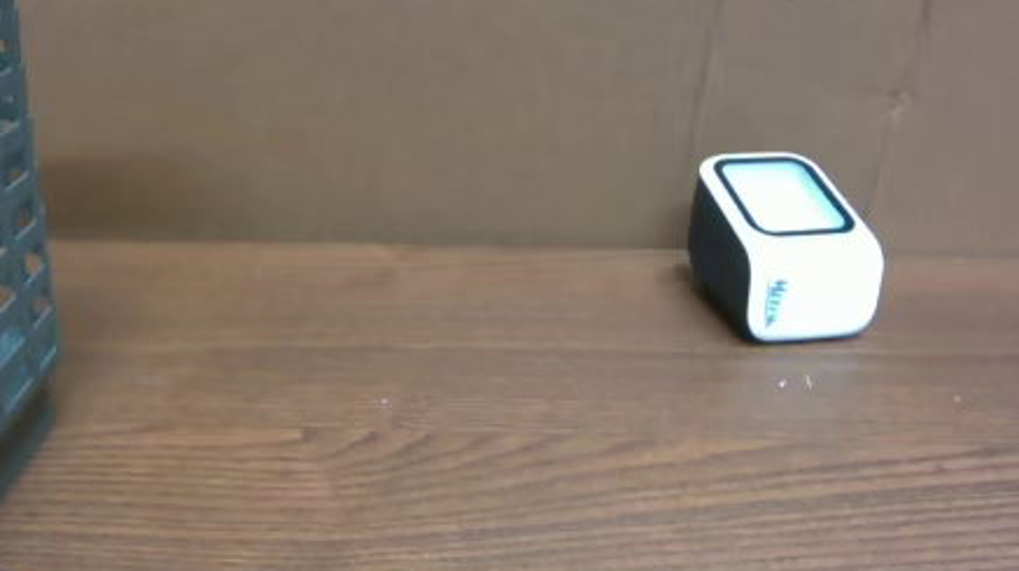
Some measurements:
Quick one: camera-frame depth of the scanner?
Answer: 454 millimetres.
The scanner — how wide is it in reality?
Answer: That'd be about 120 millimetres.
